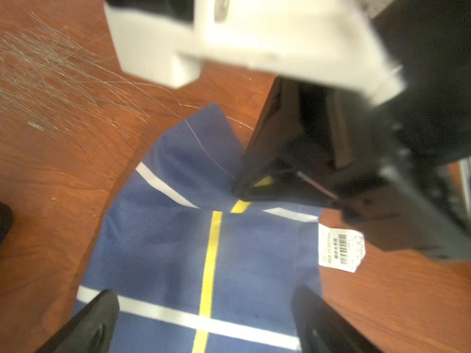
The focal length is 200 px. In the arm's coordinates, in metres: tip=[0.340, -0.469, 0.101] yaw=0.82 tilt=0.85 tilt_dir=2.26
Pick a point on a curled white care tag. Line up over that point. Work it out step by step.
Curled white care tag: pixel (341, 243)
Where the gripper would land: (194, 275)
Gap right in the image ≈ 0.151 m
Gap up in the image ≈ 0.026 m
Image right, in the arm's axes = (cos(yaw), sin(yaw)) = (cos(0.82), sin(0.82)) = (0.682, 0.731)
Image up, in the arm's axes = (-sin(yaw), cos(yaw)) = (-0.731, 0.682)
Move = gap right × image right + gap up × image up = 0.151 × (0.682, 0.731) + 0.026 × (-0.731, 0.682) = (0.084, 0.128) m
Target = tip + move = (0.340, -0.469) + (0.084, 0.128) = (0.424, -0.341) m
Distance to move = √(0.084² + 0.128²) = 0.153 m
Lined up before moving (within 0.02 m)? 0.153 ≥ 0.02, so no
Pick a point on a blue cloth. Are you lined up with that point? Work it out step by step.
Blue cloth: pixel (147, 260)
Where the gripper would land: (194, 275)
Gap right in the image ≈ -0.041 m
Gap up in the image ≈ 0.012 m
Image right, in the arm's axes = (cos(yaw), sin(yaw)) = (cos(0.82), sin(0.82)) = (0.682, 0.731)
Image up, in the arm's axes = (-sin(yaw), cos(yaw)) = (-0.731, 0.682)
Move = gap right × image right + gap up × image up = -0.041 × (0.682, 0.731) + 0.012 × (-0.731, 0.682) = (-0.037, -0.022) m
Target = tip + move = (0.340, -0.469) + (-0.037, -0.022) = (0.303, -0.491) m
Distance to move = √((-0.037)² + (-0.022)²) = 0.043 m
Lined up (within 0.02 m)? 0.043 ≥ 0.02, so no
